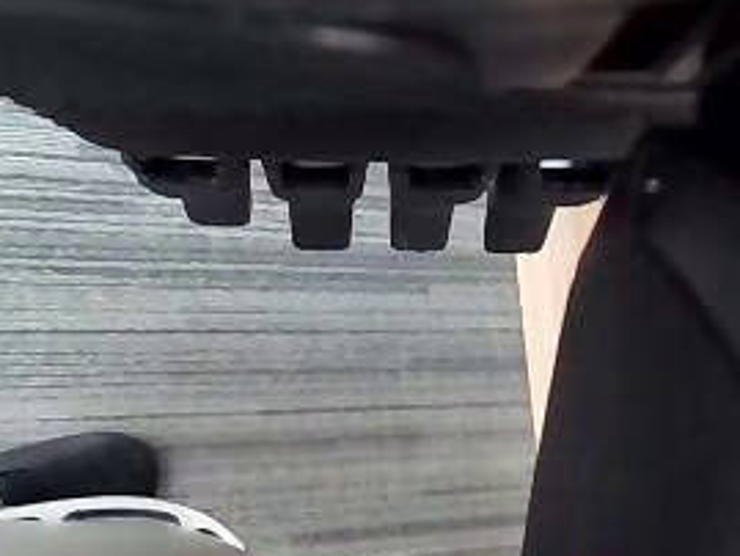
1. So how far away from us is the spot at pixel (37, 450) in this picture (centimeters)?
54.9 centimeters
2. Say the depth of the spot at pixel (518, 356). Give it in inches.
26.9 inches
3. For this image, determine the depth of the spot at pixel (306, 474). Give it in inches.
23.9 inches
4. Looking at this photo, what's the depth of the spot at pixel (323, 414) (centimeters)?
61.9 centimeters
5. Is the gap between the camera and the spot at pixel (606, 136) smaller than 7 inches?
yep
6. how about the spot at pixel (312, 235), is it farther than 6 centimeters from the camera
yep
